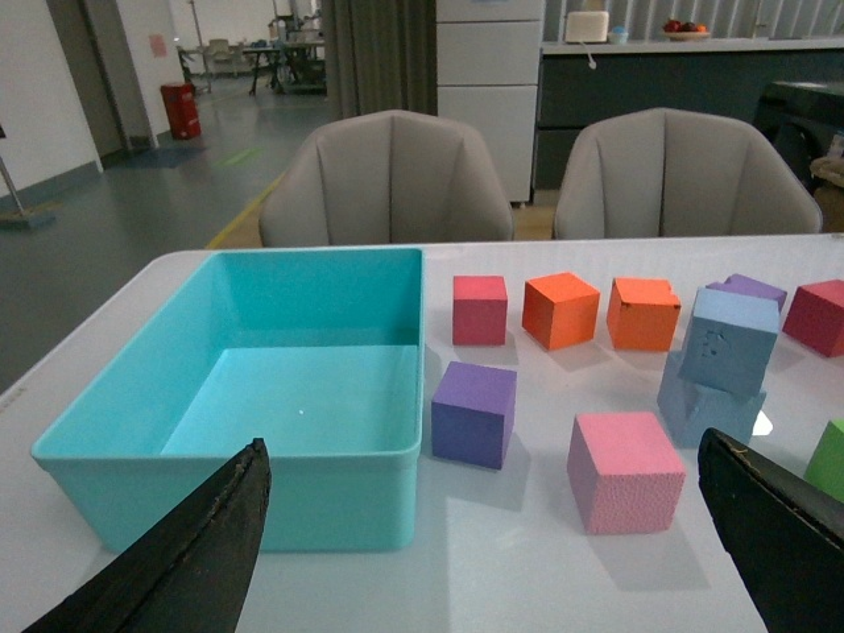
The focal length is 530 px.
If the arm was aimed at the block at pixel (625, 467) but stopped at the pink cube at pixel (479, 315), on which side of its target did it miss, left or right? Left.
If a card slides sideways across the lens and the block at pixel (625, 467) is still visible after the pink cube at pixel (479, 315) is hidden, which side did the card come from, left or right? Left.
Viewing this photo on a small screen that starts at the top and scrolls down, which of the pink cube at pixel (479, 315) or the block at pixel (625, 467) comes into view last? The block.
With y measured upward from the image's bottom edge, is the y of the block at pixel (625, 467) less than the y of the pink cube at pixel (479, 315)? Yes.
If the pink cube at pixel (479, 315) and the block at pixel (625, 467) swapped places, would the pink cube at pixel (479, 315) look smaller to the camera afterward? No.
